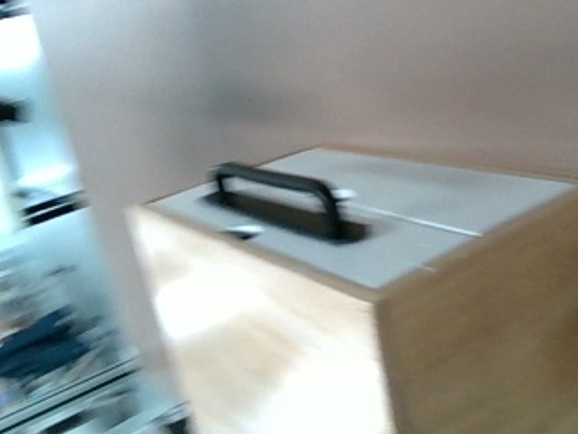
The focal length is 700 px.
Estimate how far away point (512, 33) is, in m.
0.486
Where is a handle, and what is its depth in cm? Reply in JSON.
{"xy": [329, 226], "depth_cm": 45.0}
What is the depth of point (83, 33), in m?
1.220
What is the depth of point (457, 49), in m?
0.532
